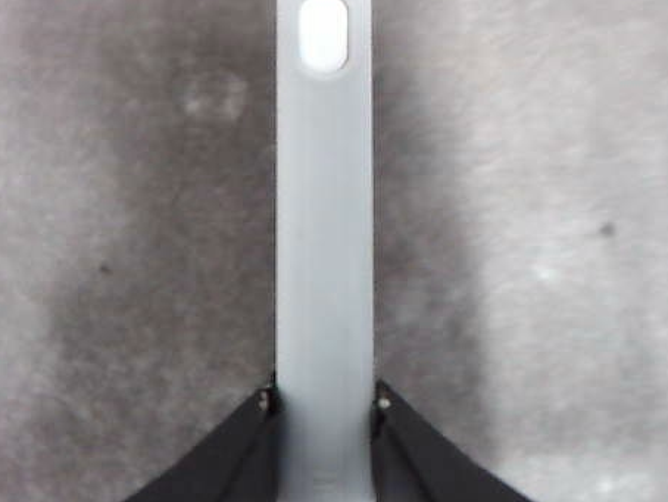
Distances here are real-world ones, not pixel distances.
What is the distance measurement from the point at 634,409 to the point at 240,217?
103 millimetres

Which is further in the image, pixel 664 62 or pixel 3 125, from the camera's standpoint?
pixel 664 62

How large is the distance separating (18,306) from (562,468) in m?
0.12

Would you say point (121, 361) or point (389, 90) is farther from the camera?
point (389, 90)

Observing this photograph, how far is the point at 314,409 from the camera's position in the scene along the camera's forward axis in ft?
0.38

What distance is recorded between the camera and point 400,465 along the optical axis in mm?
100

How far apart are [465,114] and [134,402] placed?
10.3 centimetres

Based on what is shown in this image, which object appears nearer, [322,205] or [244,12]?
[322,205]

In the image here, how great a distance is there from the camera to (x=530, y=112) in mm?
170

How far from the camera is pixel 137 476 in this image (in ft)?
0.45

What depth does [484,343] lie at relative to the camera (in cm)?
15.6

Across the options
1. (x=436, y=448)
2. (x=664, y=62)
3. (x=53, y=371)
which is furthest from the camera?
(x=664, y=62)

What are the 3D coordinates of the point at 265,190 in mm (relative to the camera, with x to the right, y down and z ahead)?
(-16, -14, 153)

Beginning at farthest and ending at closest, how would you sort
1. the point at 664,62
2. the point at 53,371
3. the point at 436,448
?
the point at 664,62
the point at 53,371
the point at 436,448

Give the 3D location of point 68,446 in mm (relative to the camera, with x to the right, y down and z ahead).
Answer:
(-54, 40, 134)

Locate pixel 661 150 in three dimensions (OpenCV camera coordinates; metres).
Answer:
(0.084, -0.026, 0.175)

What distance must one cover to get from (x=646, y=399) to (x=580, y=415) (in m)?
0.02

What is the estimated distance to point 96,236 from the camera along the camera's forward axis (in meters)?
0.14

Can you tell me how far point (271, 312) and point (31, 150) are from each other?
0.06 m

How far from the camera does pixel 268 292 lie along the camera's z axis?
148mm

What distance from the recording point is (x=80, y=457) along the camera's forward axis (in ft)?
0.44

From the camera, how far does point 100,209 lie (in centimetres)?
14.5

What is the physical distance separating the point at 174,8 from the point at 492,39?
7.8 cm
